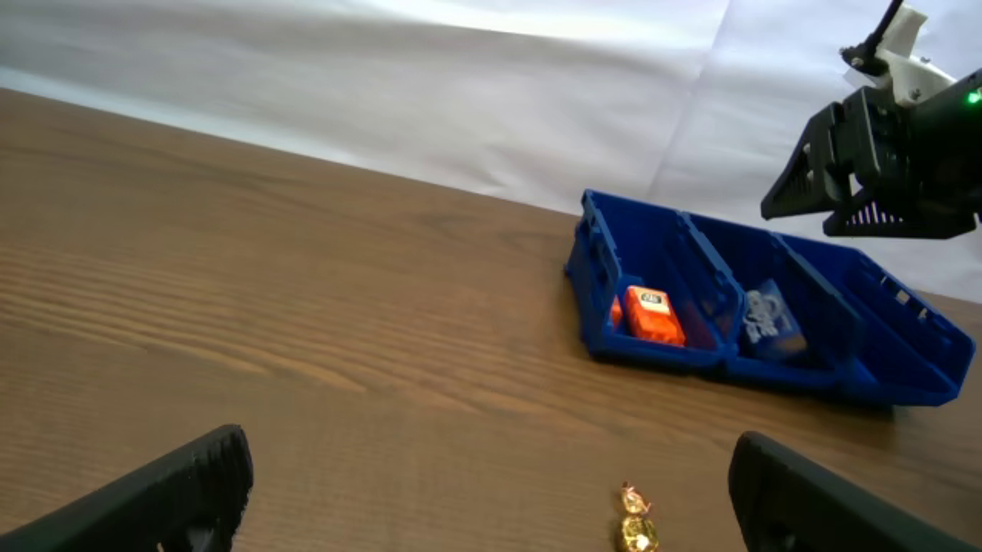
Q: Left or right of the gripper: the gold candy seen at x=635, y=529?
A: right
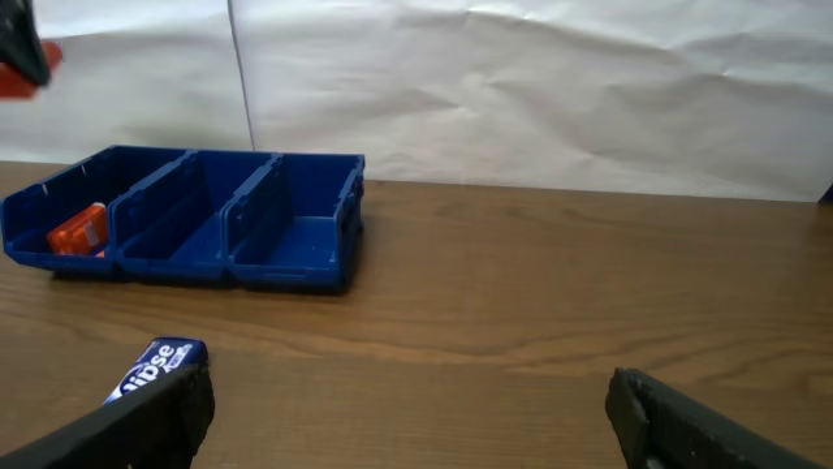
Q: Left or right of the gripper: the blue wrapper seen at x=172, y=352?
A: left
